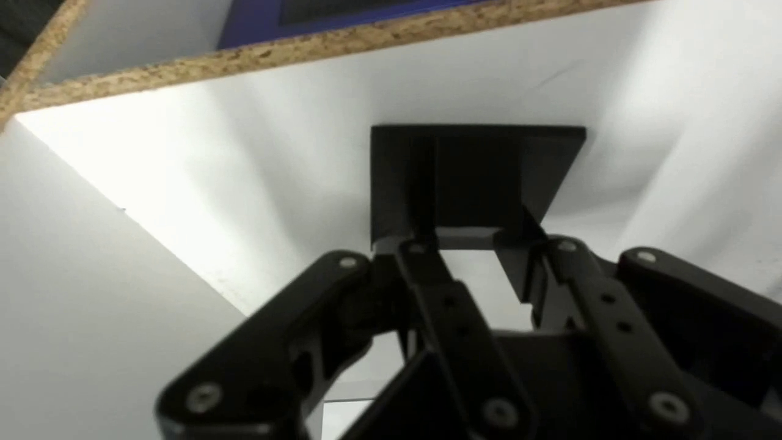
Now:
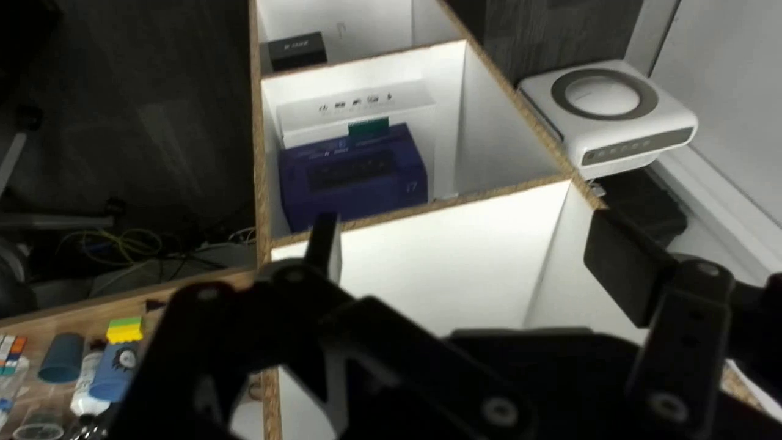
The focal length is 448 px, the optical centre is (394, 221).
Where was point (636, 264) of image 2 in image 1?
on the gripper
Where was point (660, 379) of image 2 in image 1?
on the gripper
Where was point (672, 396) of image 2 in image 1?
on the gripper
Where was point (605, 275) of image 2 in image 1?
on the gripper
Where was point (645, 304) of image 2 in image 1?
on the gripper
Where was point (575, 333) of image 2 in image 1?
on the gripper
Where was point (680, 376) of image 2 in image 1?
on the gripper
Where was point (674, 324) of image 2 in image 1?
on the gripper
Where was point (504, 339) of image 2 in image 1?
on the gripper
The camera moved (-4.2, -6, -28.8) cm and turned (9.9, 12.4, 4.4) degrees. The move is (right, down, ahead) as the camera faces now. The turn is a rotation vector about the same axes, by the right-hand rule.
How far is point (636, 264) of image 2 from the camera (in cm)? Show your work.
Match in image 1: it moves with the camera, so can't triangulate
Estimated depth ≈ 12.9 cm
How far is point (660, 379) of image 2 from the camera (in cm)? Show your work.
Match in image 1: it moves with the camera, so can't triangulate
Estimated depth ≈ 7.5 cm
